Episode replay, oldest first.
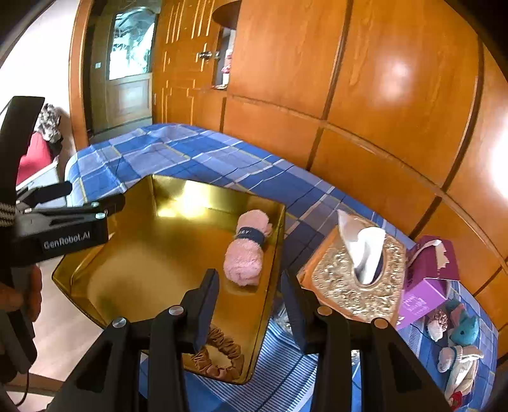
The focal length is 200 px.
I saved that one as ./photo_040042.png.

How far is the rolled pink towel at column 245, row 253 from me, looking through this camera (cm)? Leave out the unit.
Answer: 25.1
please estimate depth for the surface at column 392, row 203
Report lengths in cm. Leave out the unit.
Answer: 43.3
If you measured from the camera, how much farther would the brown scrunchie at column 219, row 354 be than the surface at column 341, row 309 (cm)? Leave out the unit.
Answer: 3.8
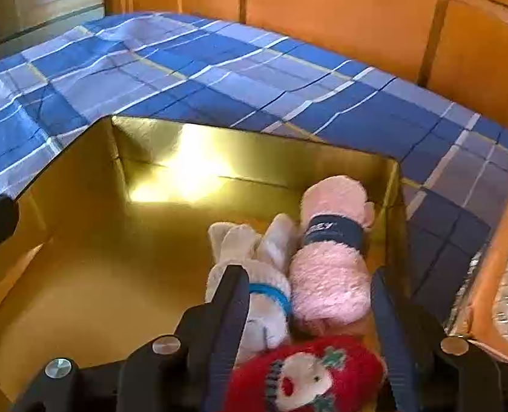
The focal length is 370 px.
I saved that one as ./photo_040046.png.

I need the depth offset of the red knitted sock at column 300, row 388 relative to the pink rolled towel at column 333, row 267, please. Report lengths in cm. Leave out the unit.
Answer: -5.4
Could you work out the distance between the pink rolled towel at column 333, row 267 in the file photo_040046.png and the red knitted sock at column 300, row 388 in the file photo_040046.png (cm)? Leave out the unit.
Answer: 8.0
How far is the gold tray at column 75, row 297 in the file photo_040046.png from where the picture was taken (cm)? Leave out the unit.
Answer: 25.1
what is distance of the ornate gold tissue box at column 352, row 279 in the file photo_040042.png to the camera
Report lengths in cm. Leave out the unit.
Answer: 16.3
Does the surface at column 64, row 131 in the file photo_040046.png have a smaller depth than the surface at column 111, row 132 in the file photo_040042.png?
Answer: Yes.
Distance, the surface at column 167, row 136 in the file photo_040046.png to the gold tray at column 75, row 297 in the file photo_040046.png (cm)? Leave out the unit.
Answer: 16.5
